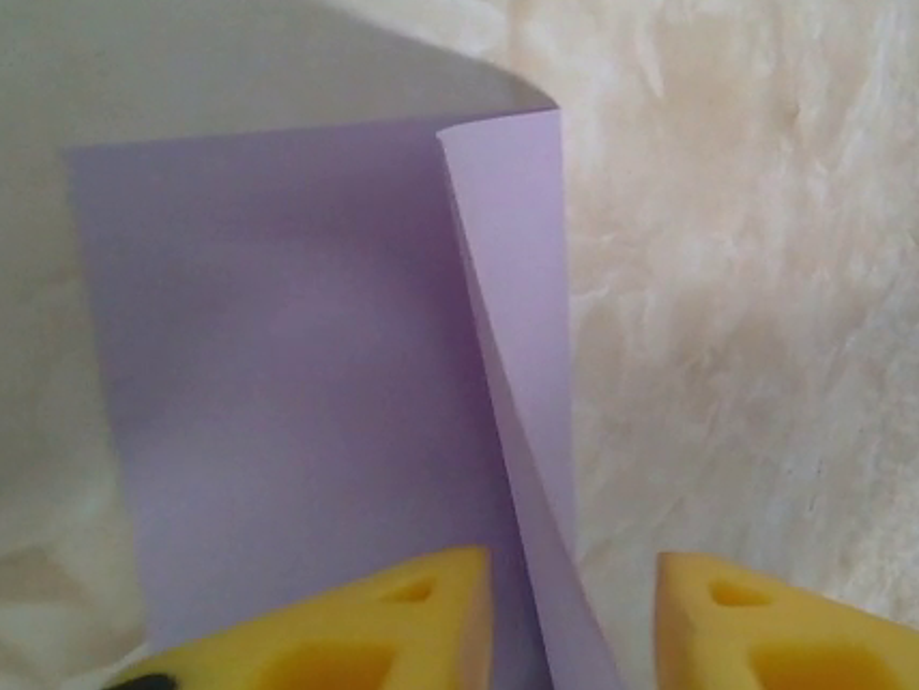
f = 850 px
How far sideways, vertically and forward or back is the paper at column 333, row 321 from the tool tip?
Left by 3.8 cm / up by 0.7 cm / forward by 5.0 cm
